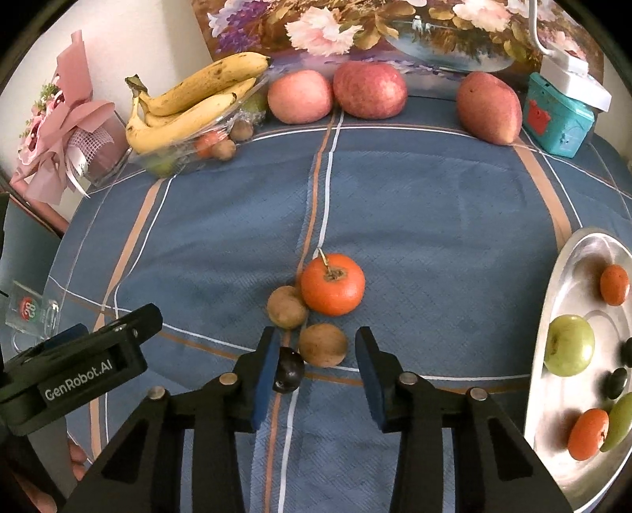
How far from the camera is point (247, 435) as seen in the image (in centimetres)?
12.3

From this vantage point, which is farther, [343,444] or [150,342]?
[150,342]

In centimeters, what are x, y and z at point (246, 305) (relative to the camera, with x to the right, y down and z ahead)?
(-4.7, 2.3, 15.9)

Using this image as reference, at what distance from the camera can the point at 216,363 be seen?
0.482 feet

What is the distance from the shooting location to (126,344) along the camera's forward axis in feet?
0.251

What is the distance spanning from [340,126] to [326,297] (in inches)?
7.30

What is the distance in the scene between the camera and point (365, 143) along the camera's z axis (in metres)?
0.195

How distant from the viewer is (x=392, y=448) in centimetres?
10.5

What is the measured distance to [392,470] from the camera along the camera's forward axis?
98mm

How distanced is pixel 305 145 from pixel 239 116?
0.245 ft

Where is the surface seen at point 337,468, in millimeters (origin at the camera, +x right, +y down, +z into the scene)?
(13, 115, 106)

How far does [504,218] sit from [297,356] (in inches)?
6.83

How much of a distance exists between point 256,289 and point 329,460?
121 mm

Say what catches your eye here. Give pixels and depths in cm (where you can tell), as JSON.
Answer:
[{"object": "steel plate", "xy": [561, 284]}, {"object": "orange persimmon", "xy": [331, 284], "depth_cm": 12.5}, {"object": "dark plum", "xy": [289, 373], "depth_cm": 12.0}, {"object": "teal box", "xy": [557, 118]}]

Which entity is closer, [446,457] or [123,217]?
[446,457]

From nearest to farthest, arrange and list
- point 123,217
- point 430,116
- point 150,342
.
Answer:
point 150,342 → point 430,116 → point 123,217

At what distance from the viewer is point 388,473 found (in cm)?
9.8

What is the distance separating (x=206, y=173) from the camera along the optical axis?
0.769 feet
